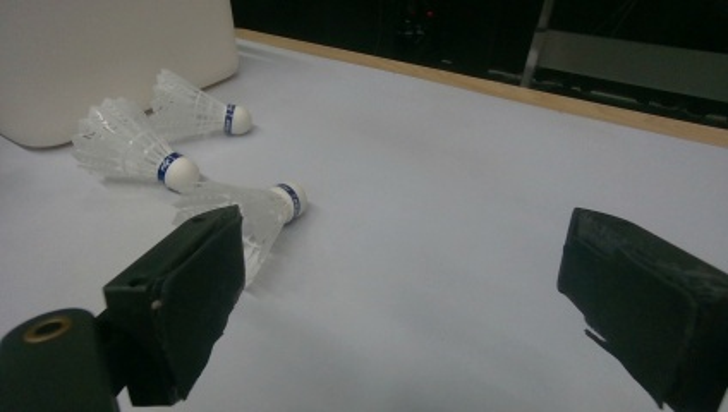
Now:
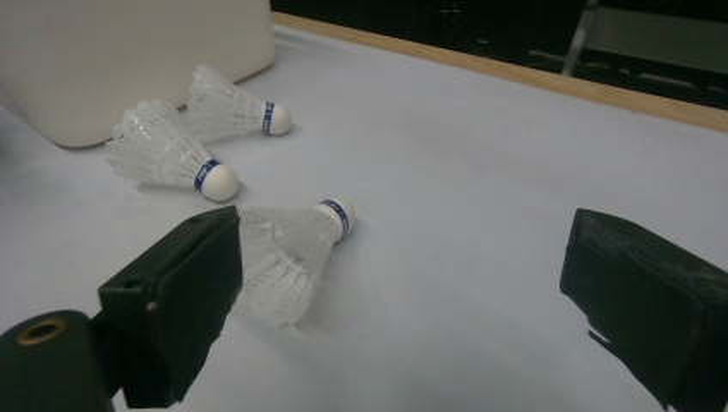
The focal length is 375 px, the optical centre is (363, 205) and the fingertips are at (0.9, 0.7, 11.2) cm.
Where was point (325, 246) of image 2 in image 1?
[277, 224]
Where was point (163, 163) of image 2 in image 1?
[127, 156]
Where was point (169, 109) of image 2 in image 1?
[133, 107]
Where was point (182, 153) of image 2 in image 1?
[146, 147]
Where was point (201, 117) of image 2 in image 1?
[165, 117]
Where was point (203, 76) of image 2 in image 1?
[166, 79]
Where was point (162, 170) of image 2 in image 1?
[126, 163]
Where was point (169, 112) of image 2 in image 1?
[133, 110]
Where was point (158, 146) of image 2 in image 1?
[122, 140]
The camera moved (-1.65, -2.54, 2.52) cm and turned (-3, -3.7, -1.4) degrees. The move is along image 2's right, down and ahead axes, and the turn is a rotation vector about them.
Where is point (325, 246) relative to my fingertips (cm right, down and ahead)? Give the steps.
Same point in image 1: (277, 224)
Lens distortion: small
Without the rotation = (277, 224) rotated by (3, 3.7, 1.4) degrees = (302, 202)
Parallax in y = 202 - 246 = -44 px
Pixels from centre = 202 - 205 = -3 px
Depth = (focal length * move down - pixels from centre * move ahead) / parallax = (375 * (-2.54) - (-3) * 2.52) / (-44) = (-952.5 - (-7.56)) / (-44) = -944.94 / (-44) = 21.5 cm
Right of the camera = (x - centre x) * depth / focal length = (325 - 363) * 21.5 / 375 = -2.2 cm
Down from the camera = (y - centre y) * depth / focal length = (246 - 205) * 21.5 / 375 = 2.4 cm
From the fingertips = (right, down, depth) - fingertips = (-2.2, 2.4, 21.5) - (0.9, 0.7, 11.2) = (-3.1, 1.7, 10.3) cm
Between the fingers? no
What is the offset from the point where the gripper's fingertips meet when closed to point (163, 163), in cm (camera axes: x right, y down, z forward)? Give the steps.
Same point in image 1: (127, 156)
Lens distortion: small
Without the rotation = (127, 156) rotated by (3, 3.7, 1.4) degrees = (159, 133)
Parallax in y = 133 - 163 = -30 px
Pixels from centre = 133 - 205 = -72 px
Depth = (focal length * move down - pixels from centre * move ahead) / parallax = (375 * (-2.54) - (-72) * 2.52) / (-30) = (-952.5 - (-181.44)) / (-30) = -771.06 / (-30) = 25.7 cm
Right of the camera = (x - centre x) * depth / focal length = (163 - 363) * 25.7 / 375 = -13.7 cm
Down from the camera = (y - centre y) * depth / focal length = (163 - 205) * 25.7 / 375 = -2.9 cm
From the fingertips = (right, down, depth) - fingertips = (-13.7, -2.9, 25.7) - (0.9, 0.7, 11.2) = (-14.6, -3.6, 14.5) cm
Between the fingers? no
